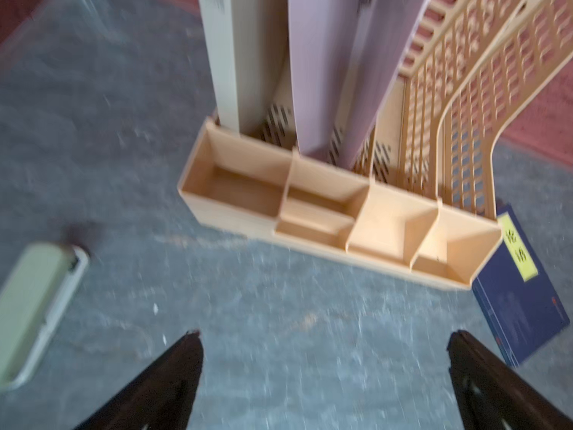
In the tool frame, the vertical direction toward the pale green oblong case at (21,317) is down.
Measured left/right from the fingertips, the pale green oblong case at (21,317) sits 23.3 centimeters to the left.
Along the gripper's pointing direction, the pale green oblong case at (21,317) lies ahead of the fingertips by 7.5 centimeters.
